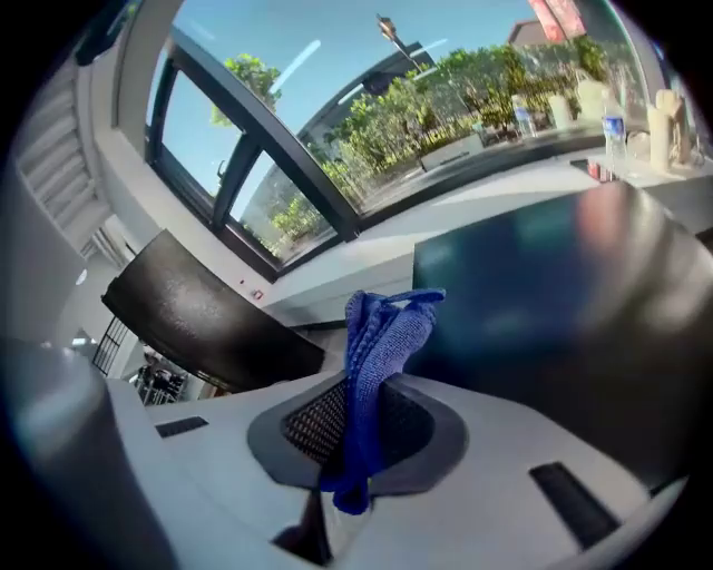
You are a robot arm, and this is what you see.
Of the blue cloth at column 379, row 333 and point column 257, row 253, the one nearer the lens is the blue cloth at column 379, row 333.
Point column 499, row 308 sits 14 cm from the camera.
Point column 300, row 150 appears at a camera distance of 58 cm.
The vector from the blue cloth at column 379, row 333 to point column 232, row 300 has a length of 83 cm.
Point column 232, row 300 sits 66 cm from the camera.
